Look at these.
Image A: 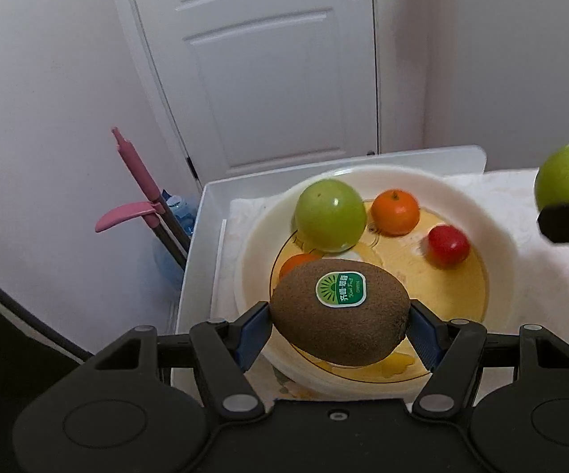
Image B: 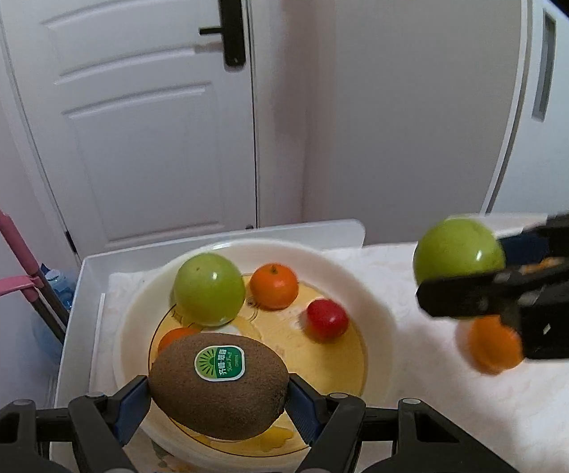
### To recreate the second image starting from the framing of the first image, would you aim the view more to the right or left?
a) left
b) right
b

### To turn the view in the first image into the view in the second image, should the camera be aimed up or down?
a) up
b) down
a

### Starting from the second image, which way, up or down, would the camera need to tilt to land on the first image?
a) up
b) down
b

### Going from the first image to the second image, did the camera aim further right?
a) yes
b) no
a

